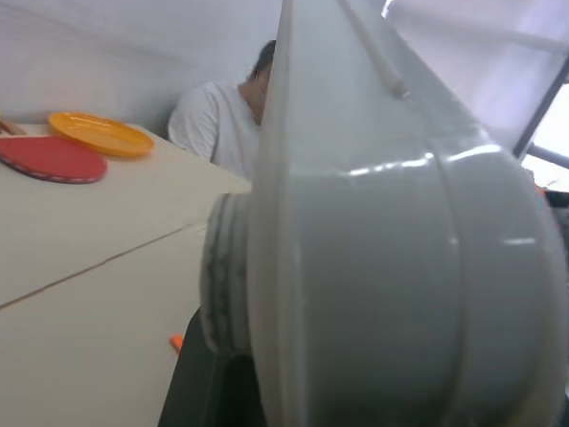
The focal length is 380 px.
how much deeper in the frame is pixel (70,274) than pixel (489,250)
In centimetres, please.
35.4
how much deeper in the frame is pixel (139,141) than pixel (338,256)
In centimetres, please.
76.1
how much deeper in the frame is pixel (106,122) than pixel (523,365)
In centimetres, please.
76.5
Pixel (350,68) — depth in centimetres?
6.7
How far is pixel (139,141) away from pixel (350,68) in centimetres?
81.9
